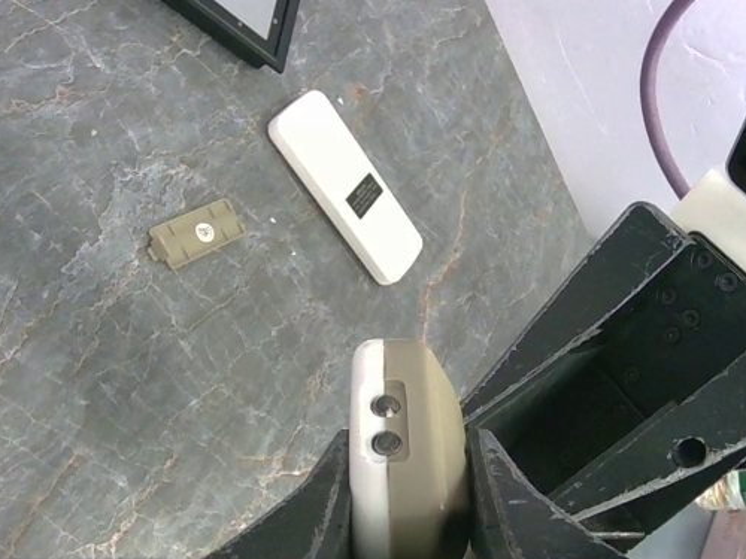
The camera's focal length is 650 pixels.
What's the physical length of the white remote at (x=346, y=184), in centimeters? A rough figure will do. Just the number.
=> 14
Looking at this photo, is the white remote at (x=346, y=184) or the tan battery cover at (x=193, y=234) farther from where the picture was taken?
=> white remote
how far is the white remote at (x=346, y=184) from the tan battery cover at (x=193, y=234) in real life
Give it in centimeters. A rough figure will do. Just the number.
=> 12
